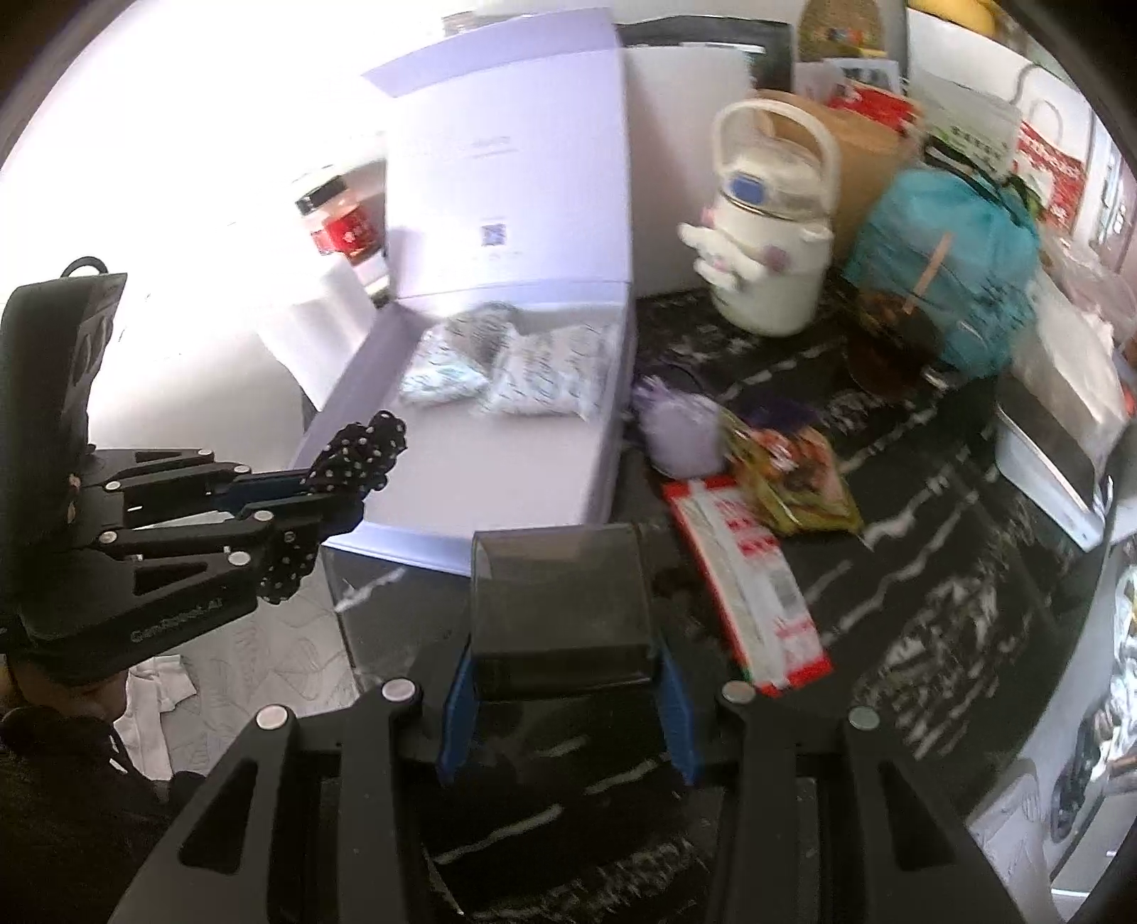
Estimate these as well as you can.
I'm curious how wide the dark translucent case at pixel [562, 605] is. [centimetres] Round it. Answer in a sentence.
From the image, the width of the dark translucent case at pixel [562, 605] is estimated at 4 centimetres.
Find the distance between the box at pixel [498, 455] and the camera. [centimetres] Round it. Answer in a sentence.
The distance from the camera to the box at pixel [498, 455] is 32 centimetres.
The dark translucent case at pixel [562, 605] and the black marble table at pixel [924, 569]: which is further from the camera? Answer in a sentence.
Measured from the camera, the farther of the dark translucent case at pixel [562, 605] and the black marble table at pixel [924, 569] is the black marble table.
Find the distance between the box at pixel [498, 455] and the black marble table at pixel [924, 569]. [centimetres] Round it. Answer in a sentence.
The distance from the box at pixel [498, 455] to the black marble table at pixel [924, 569] is 32 centimetres.
